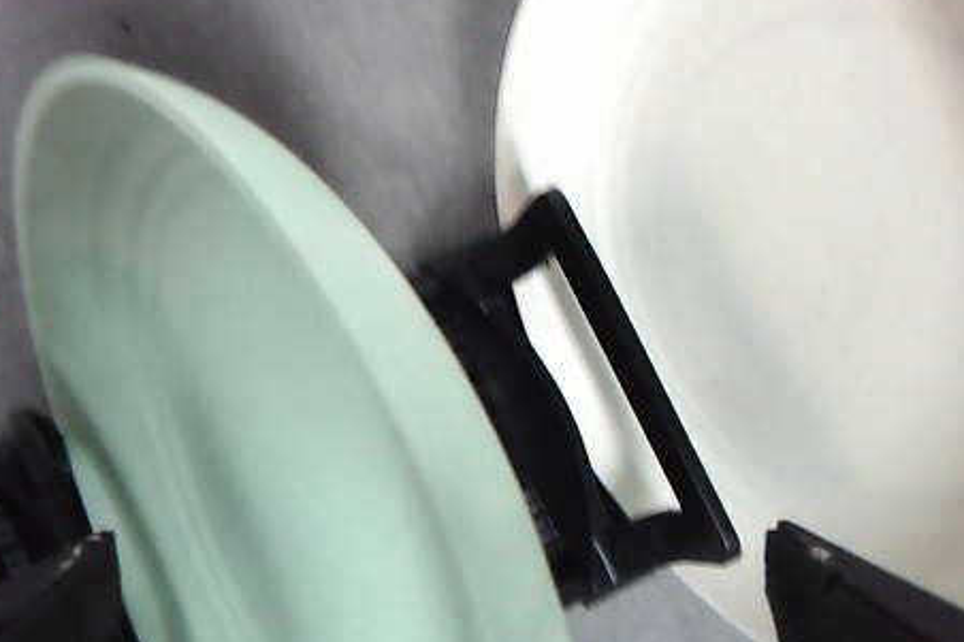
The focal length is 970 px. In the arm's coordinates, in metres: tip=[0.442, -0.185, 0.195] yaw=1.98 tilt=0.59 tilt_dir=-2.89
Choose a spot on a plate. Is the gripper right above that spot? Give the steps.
Plate: at (303, 532)
Spot straight below the gripper: (444, 559)
Offset right in the picture: about -0.024 m
Offset up in the picture: about 0.008 m
Picture right, in the arm's axes = (cos(yaw), sin(yaw)) = (cos(1.98), sin(1.98)) = (-0.398, 0.917)
Picture up, in the arm's axes = (-sin(yaw), cos(yaw)) = (-0.917, -0.398)
Move = offset right * picture right + offset up * picture up = -0.024 * (-0.398, 0.917) + 0.008 * (-0.917, -0.398) = (0.002, -0.025) m
Target = tip + move = (0.442, -0.185) + (0.002, -0.025) = (0.444, -0.210) m
Length of the move = sqrt(0.002^2 + (-0.025)^2) = 0.025 m
Lined up (within 0.02 m)? 0.025 >= 0.02, so no
